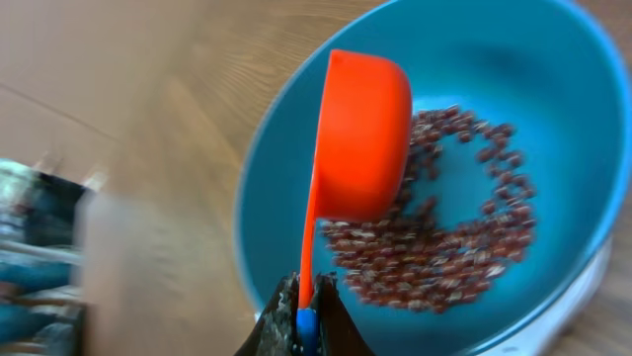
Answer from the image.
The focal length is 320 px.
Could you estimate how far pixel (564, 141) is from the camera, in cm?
13
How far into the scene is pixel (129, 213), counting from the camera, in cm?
58
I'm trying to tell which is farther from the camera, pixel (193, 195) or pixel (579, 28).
pixel (193, 195)
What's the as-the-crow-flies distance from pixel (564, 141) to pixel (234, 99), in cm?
44
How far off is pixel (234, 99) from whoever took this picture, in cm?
49
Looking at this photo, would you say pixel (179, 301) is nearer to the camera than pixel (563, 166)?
no
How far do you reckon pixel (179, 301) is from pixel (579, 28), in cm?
40
